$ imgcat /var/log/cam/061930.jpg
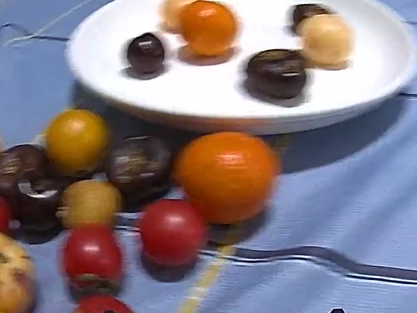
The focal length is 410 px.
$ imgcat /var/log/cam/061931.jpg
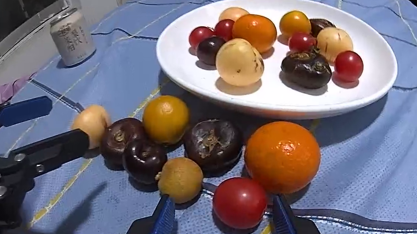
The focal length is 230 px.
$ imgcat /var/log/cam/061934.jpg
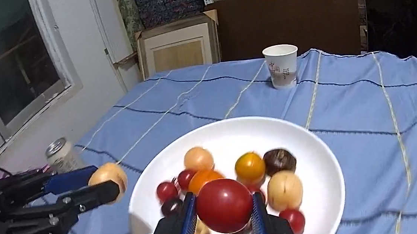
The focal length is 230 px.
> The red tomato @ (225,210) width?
2.9 cm.
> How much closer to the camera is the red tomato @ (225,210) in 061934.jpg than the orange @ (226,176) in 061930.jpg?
6.5 cm.
